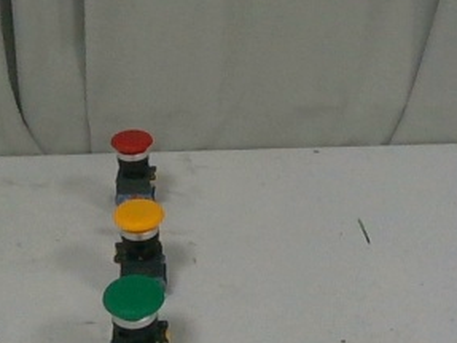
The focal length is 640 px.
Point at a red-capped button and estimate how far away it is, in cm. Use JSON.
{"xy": [128, 142], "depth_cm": 57.7}
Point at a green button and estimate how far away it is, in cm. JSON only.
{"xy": [134, 297], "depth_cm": 39.5}
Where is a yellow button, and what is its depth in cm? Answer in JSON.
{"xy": [134, 217], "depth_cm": 47.0}
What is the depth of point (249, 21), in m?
0.620
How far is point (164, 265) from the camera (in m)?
0.499
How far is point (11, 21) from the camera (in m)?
0.625
